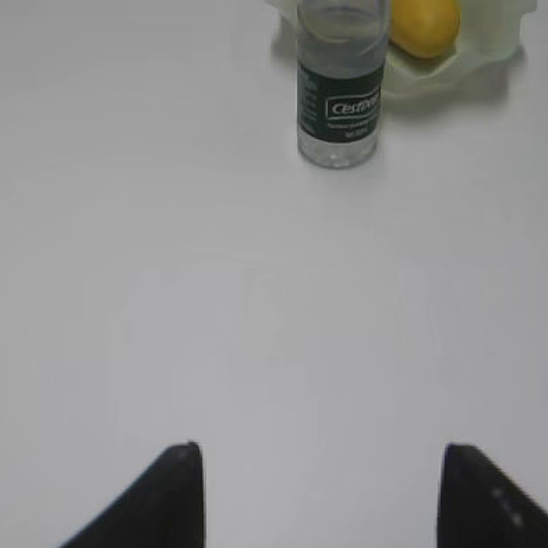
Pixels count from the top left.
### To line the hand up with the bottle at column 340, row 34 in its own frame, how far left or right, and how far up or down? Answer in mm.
17 mm to the right, then 79 mm up.

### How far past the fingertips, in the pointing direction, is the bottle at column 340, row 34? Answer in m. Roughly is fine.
0.35 m.

